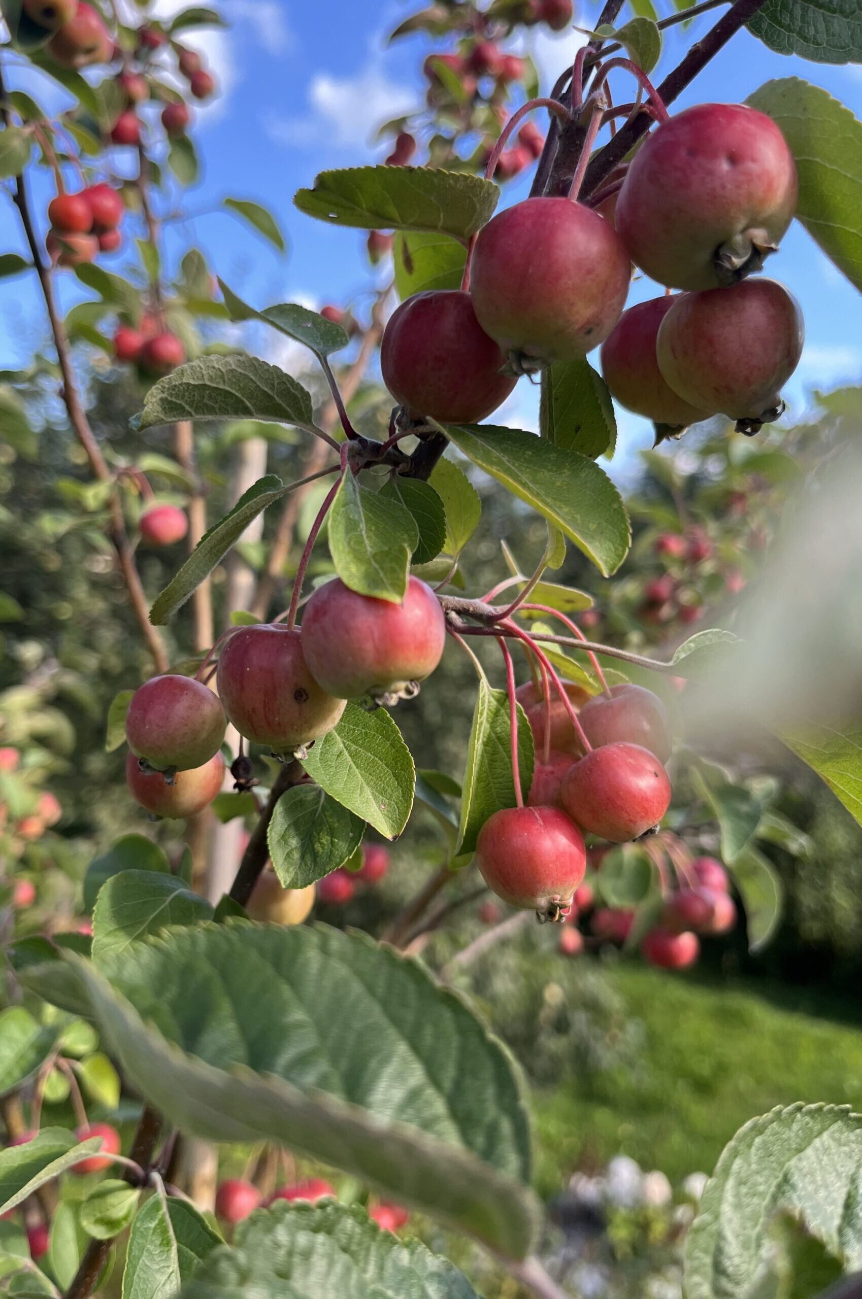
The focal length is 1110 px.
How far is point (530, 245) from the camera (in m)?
0.18
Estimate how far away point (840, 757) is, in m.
0.22
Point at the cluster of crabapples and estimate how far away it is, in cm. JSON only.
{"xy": [588, 276], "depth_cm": 18.7}
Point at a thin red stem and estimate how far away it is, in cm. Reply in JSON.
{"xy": [512, 720], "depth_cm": 22.8}
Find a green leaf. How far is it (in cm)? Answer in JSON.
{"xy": [297, 1075], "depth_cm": 13.1}
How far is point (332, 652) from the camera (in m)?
0.19
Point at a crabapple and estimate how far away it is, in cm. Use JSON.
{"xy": [707, 195], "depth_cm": 17.8}
